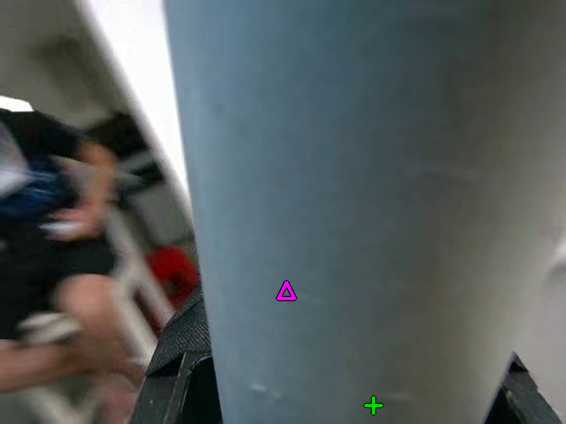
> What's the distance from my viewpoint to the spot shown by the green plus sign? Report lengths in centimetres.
Approximately 6.4 cm.
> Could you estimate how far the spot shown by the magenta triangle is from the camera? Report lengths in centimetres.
Looks like 5.8 cm.
